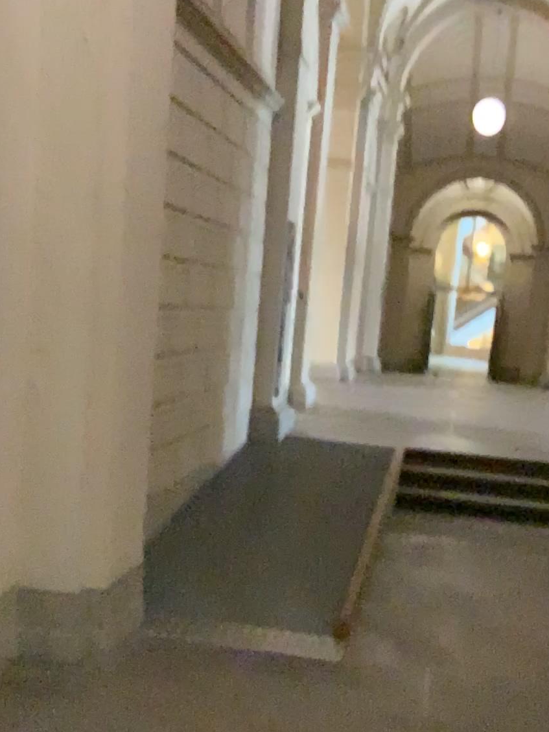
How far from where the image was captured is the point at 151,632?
4.70 meters

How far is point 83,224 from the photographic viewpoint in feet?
13.5

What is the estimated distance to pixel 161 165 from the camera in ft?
14.9

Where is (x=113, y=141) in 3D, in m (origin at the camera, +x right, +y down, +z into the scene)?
(-0.64, -0.89, 4.21)

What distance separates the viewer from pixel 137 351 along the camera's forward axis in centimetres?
450

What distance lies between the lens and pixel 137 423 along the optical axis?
14.9 feet

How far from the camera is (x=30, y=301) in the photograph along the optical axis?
3987mm

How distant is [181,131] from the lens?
4.86 m

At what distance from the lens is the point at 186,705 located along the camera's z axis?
12.9 ft

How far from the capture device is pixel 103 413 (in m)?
4.26
